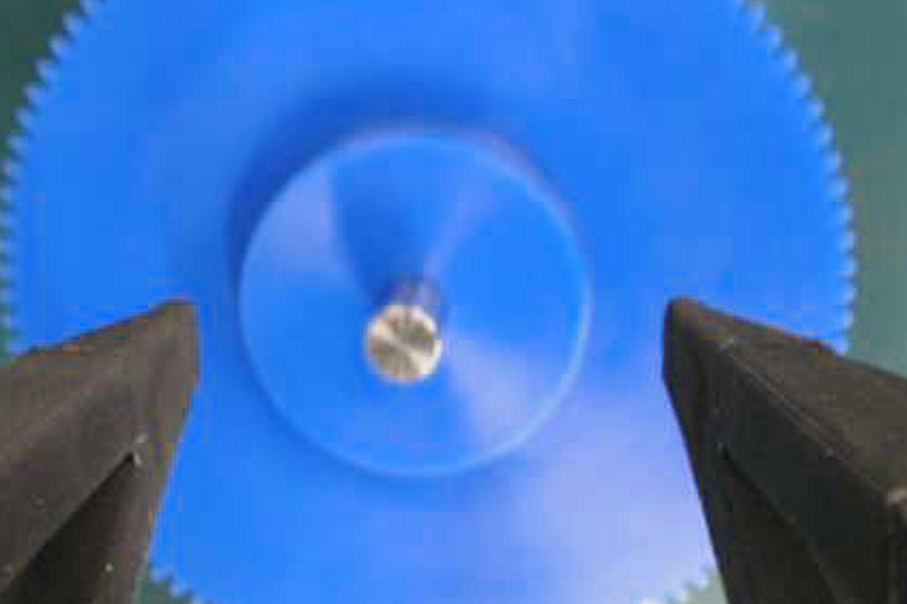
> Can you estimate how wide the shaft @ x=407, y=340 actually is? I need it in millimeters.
12 millimeters
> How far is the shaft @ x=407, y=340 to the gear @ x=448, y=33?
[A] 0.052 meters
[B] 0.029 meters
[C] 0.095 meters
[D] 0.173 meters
A
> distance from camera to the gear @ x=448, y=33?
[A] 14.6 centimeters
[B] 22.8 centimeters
B
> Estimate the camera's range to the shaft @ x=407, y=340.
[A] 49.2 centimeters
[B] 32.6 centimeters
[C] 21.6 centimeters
C
